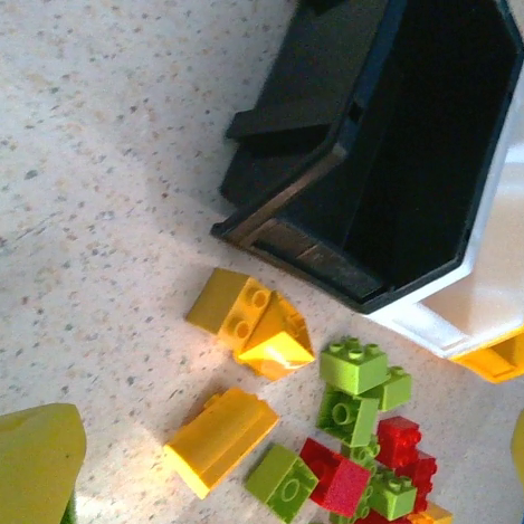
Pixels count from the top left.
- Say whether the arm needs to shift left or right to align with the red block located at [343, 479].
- The red block located at [343, 479]? right.
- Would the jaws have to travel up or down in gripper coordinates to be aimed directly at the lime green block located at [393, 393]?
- It's down.
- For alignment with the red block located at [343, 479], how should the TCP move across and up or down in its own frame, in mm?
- The gripper should go 30 mm right and 168 mm down.
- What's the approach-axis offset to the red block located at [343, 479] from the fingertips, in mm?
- It's 114 mm.
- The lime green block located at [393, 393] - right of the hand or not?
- yep
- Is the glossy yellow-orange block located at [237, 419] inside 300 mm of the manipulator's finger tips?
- yep
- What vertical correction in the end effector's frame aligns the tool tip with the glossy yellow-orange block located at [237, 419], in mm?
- You'd move 88 mm down.
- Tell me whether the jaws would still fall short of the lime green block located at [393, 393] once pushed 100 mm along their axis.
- yep
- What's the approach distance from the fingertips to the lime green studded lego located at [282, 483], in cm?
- 9.8 cm more.
